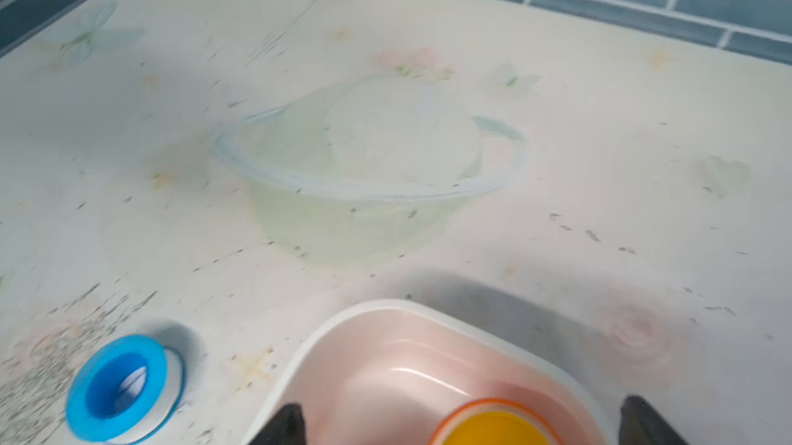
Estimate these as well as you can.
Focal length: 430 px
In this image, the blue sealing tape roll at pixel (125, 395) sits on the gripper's left.
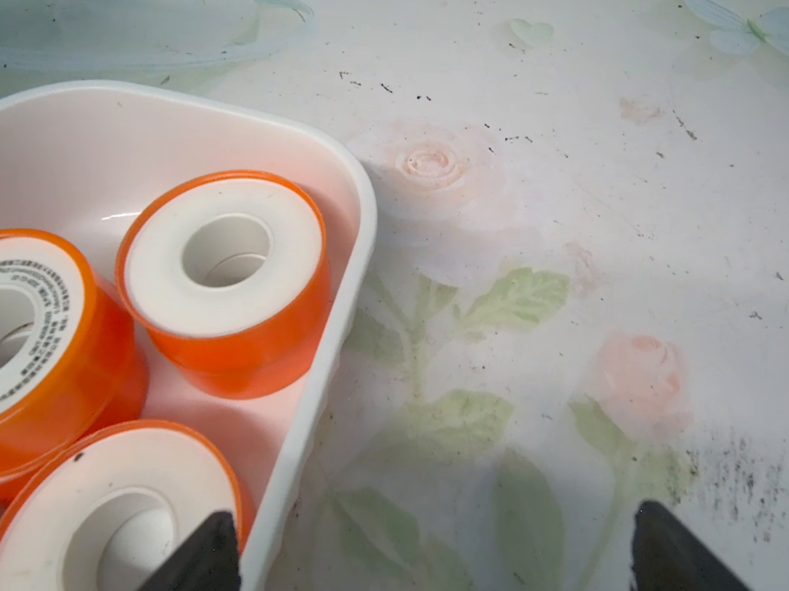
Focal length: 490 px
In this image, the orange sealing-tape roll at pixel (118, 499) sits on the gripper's left.
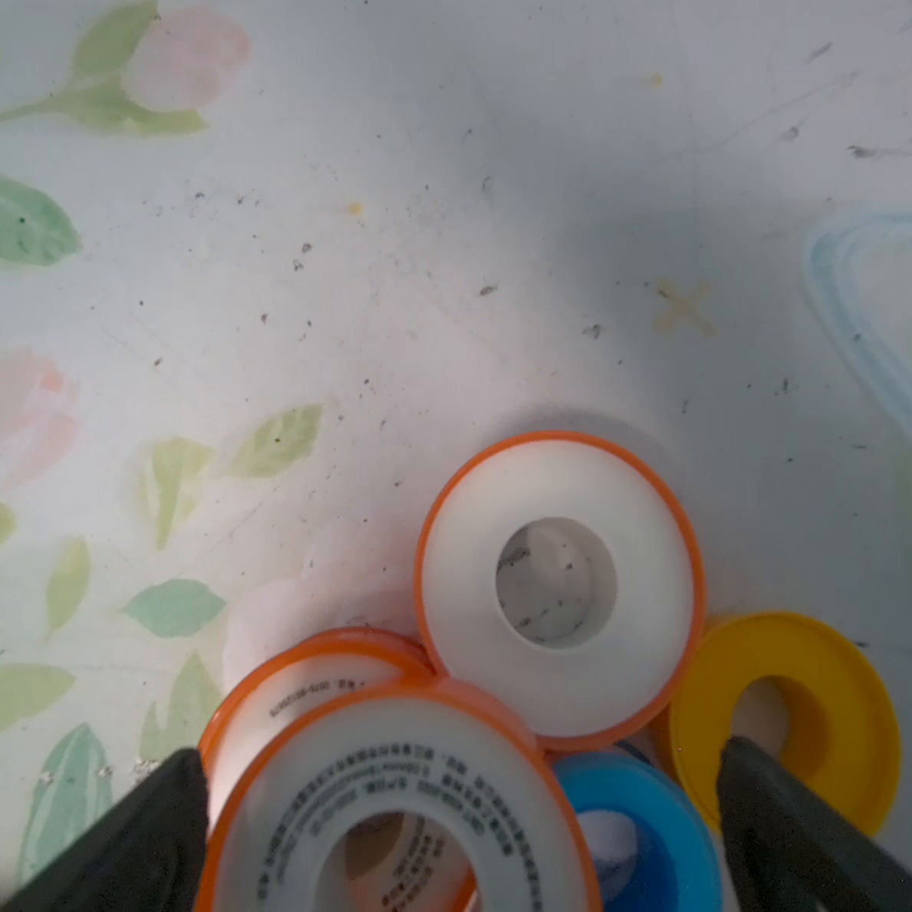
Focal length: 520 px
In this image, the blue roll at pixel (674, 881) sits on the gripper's right.
